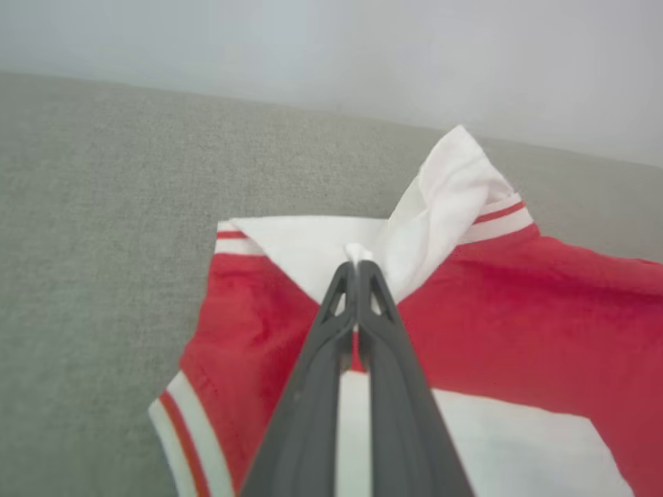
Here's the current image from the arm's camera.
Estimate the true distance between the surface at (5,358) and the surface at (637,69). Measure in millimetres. 754
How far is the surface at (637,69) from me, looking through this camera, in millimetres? 472
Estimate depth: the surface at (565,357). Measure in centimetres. 16.9
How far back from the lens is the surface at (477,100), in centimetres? 47.6
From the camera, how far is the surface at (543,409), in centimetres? 14.7
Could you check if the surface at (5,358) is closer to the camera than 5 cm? No.
